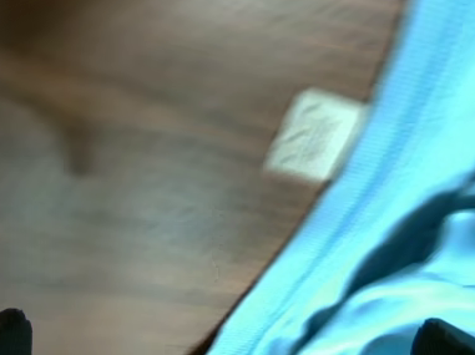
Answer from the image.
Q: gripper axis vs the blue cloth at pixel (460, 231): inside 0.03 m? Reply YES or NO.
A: NO
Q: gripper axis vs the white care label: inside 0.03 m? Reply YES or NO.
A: NO
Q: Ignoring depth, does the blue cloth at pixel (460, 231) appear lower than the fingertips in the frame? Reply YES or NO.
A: NO
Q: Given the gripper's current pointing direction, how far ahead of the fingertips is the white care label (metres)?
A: 0.047
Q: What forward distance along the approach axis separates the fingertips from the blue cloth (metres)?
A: 0.045
